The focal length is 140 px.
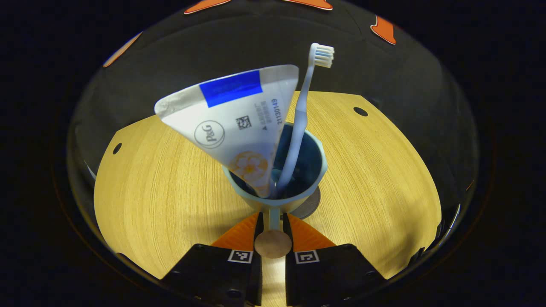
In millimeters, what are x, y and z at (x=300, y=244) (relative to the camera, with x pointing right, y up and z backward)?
(18, -64, -70)

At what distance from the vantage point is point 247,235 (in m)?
0.08

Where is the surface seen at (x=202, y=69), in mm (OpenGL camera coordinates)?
(-189, 268, -257)

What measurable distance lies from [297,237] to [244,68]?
1.369 ft

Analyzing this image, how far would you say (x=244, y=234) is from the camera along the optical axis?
83 mm

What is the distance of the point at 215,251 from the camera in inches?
2.18

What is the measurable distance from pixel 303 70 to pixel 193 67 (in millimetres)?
325

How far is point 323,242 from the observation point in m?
0.07

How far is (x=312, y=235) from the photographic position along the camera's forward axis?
8.1 centimetres

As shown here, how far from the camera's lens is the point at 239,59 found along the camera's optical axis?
0.865 feet

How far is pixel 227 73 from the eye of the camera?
0.30m

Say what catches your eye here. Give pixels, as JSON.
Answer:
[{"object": "light blue toothbrush", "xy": [298, 123]}, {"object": "dark round coaster", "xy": [310, 205]}, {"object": "white toothpaste tube", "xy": [239, 123]}, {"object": "pale blue cup", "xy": [298, 187]}, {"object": "wooden desktop", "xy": [162, 183]}]

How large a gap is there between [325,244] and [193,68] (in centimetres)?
45.0

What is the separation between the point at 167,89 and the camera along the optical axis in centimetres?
26.7
